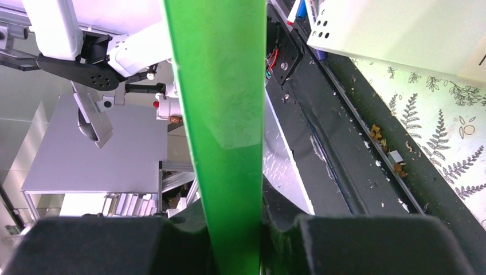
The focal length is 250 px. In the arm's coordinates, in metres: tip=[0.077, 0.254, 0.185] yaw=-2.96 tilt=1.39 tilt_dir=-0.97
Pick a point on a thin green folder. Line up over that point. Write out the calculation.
Thin green folder: pixel (216, 28)
Going straight down, the gripper lands at: (435, 179)
Error right in the picture ≈ 0.096 m, ignoring height (the point only appears left of the landing spot because of the viewpoint)
Error up in the picture ≈ 0.016 m
Picture right, in the arm's axes = (cos(yaw), sin(yaw)) = (cos(-2.96), sin(-2.96)) = (-0.984, -0.181)
Picture up, in the arm's axes = (-sin(yaw), cos(yaw)) = (0.181, -0.984)
Move = error right × picture right + error up × picture up = 0.096 × (-0.984, -0.181) + 0.016 × (0.181, -0.984) = (-0.092, -0.033) m
New position = tip + move = (0.077, 0.254) + (-0.092, -0.033) = (-0.015, 0.221) m
Distance to move = √((-0.092)² + (-0.033)²) = 0.098 m
Lined up to begin with (within 0.02 m)? 0.098 ≥ 0.02, so no
